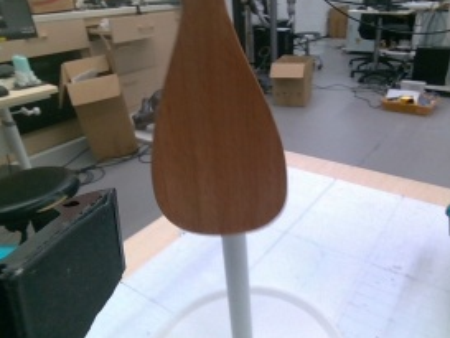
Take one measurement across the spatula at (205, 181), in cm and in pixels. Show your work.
Actual span ≈ 7.9 cm
Endpoints: (152, 181), (285, 181)
Apparent span = 285 - 152 = 133 px
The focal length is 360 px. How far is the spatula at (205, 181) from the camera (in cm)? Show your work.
Depth = focal length · actual span / apparent span = 360 · 7.9 / 133 = 21.4 cm
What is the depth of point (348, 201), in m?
0.612
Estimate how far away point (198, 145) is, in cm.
20.1
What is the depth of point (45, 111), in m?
2.343
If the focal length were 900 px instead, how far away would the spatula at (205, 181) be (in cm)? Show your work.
Depth = focal length · actual span / apparent span = 900 · 7.9 / 133 = 53.5 cm
